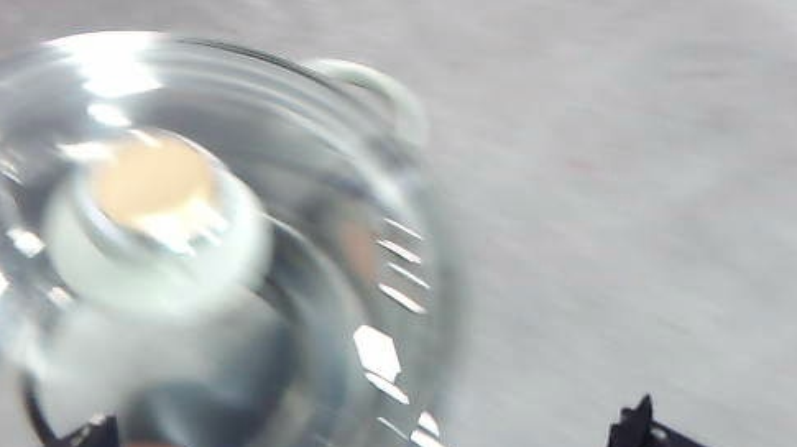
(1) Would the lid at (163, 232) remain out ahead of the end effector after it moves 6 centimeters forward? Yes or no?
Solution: yes
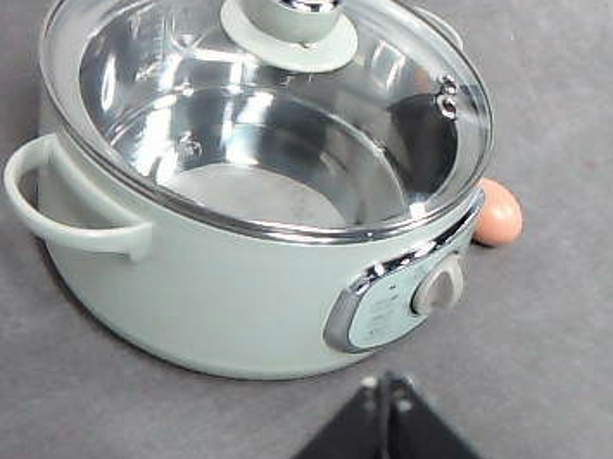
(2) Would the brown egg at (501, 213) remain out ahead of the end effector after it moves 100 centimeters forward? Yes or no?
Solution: no
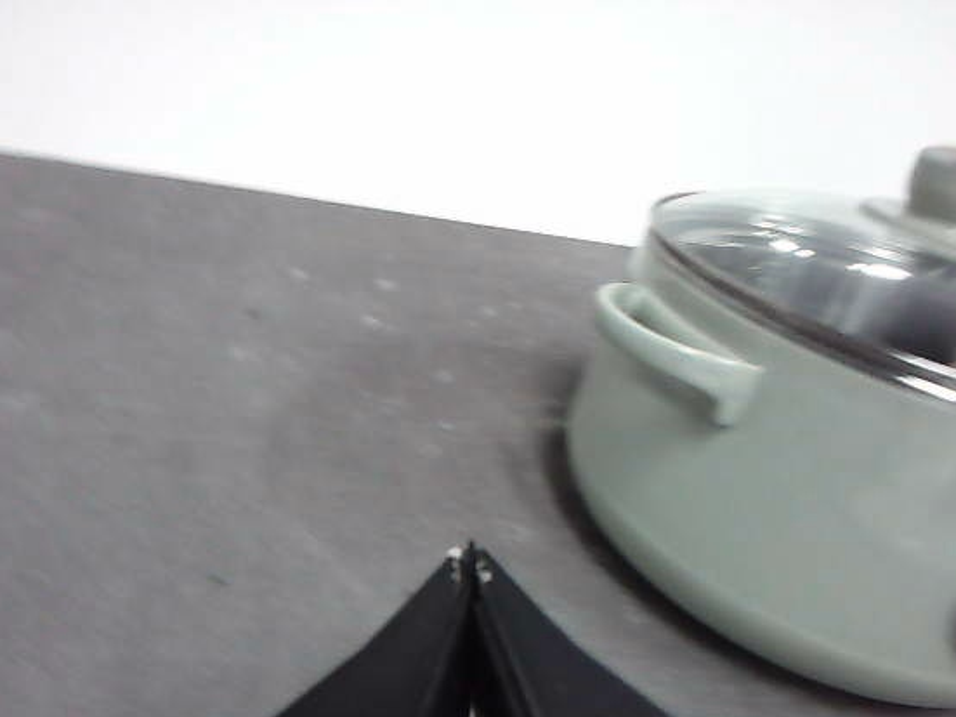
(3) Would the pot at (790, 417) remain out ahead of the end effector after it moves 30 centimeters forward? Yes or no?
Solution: no
